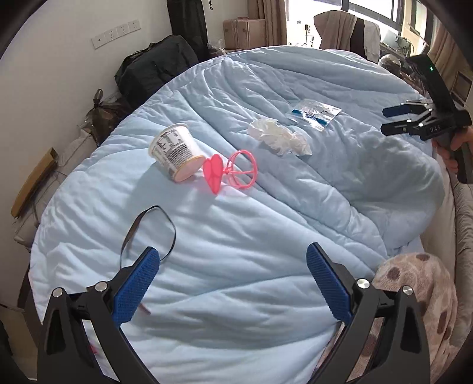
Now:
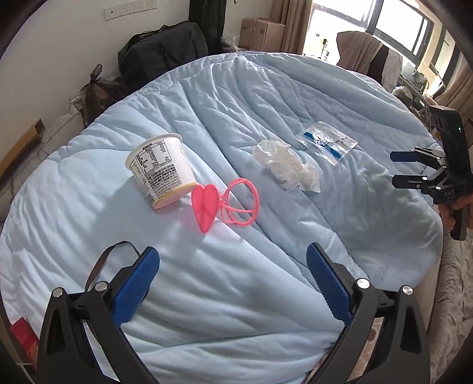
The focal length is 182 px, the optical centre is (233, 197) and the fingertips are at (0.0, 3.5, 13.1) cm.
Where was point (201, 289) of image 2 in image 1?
[218, 236]
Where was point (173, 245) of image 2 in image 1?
[192, 204]
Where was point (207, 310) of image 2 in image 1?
[225, 254]
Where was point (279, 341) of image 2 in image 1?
[295, 284]
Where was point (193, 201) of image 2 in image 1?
[204, 172]
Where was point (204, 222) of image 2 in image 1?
[214, 185]
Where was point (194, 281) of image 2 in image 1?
[211, 231]
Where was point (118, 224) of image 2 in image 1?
[147, 196]
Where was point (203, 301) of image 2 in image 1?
[221, 247]
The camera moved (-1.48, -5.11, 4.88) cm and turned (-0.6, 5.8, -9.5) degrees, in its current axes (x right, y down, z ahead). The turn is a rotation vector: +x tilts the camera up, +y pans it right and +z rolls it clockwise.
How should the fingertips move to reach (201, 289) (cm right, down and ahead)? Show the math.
Match in image 1: (218, 236)
Lens distortion: too large to triangulate
Estimated depth: about 16.1 cm
Right of the camera: about -3.2 cm
Down from the camera: about 9.0 cm
From the fingertips = (right, down, depth) - fingertips = (-3.2, 9.0, 16.1) - (0.0, 3.5, 13.1) = (-3.2, 5.5, 3.0) cm
Would the fingertips close on that exact spot? no
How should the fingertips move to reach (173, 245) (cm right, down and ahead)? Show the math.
Match in image 1: (192, 204)
Lens distortion: small
Without the rotation = (192, 204) rotated by (0.6, -5.8, 9.5) degrees = (172, 194)
Disparity in y = 194 - 245 = -51 px
Pixels from centre = 194 - 197 = -3 px
Depth = (focal length * move down - pixels from centre * move ahead) / disparity = (182 * (-5.11) - (-3) * 4.88) / (-51) = (-930.02 - (-14.64)) / (-51) = -915.38 / (-51) = 17.9 cm
Right of the camera: about -6.3 cm
Down from the camera: about 5.0 cm
From the fingertips = (right, down, depth) - fingertips = (-6.3, 5.0, 17.9) - (0.0, 3.5, 13.1) = (-6.3, 1.5, 4.8) cm
Would the fingertips close on that exact spot? no
